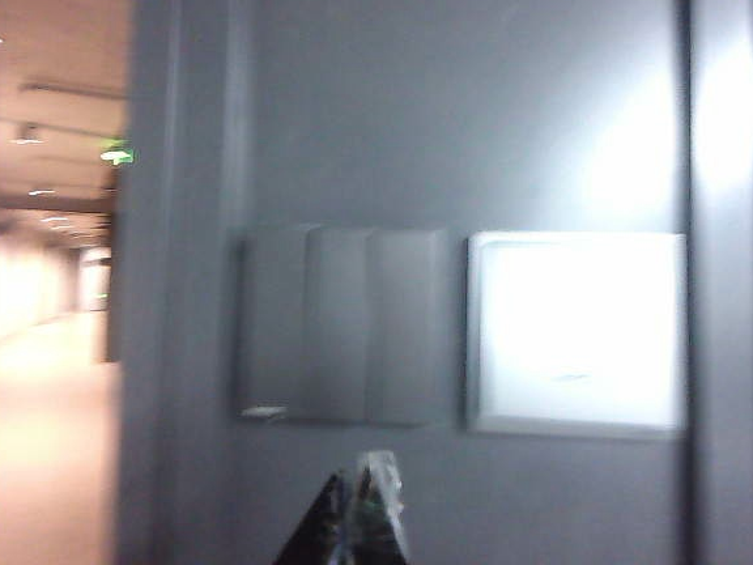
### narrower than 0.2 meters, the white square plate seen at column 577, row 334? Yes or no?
yes

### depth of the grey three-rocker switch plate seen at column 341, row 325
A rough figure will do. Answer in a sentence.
In this image, the depth of the grey three-rocker switch plate seen at column 341, row 325 is roughly 0.31 meters.

